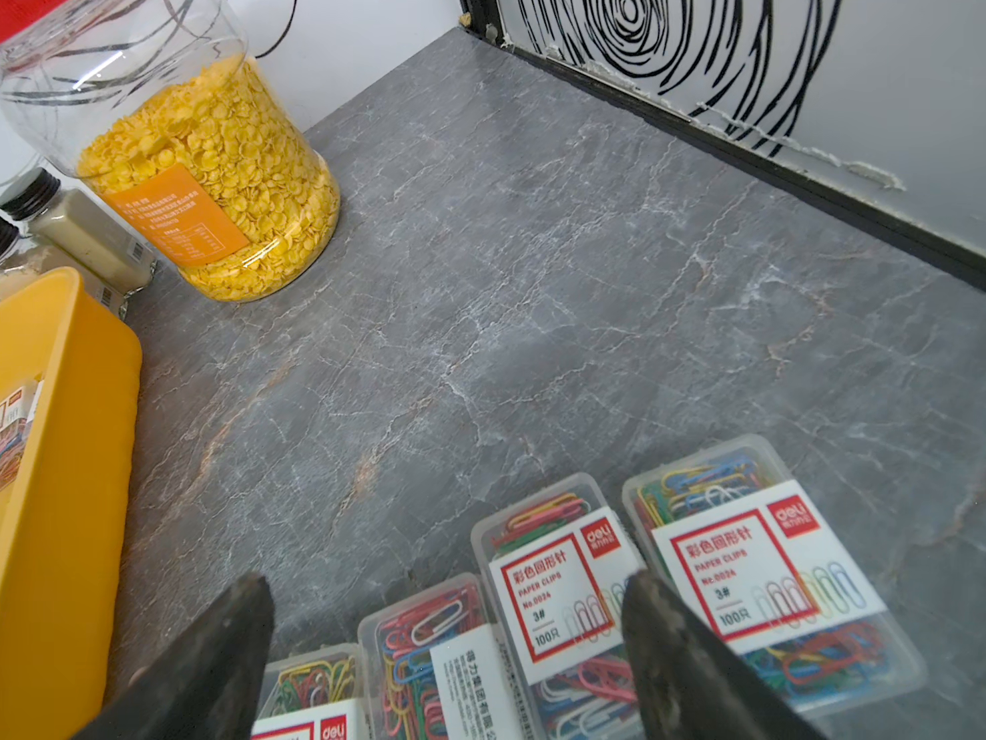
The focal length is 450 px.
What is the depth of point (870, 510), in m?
0.15
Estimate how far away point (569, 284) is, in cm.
24.5
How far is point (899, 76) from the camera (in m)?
0.21
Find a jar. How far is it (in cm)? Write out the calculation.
Pixel: (133, 90)
Endpoints: (56, 166), (243, 37)
Size in the image = √((243 − 56)² + (166 − 37)²) = 227 px
Real size ≈ 12.7 cm
Distance = focal length × real size / size in the image = 450 × 12.7 / 227 = 25.2 cm
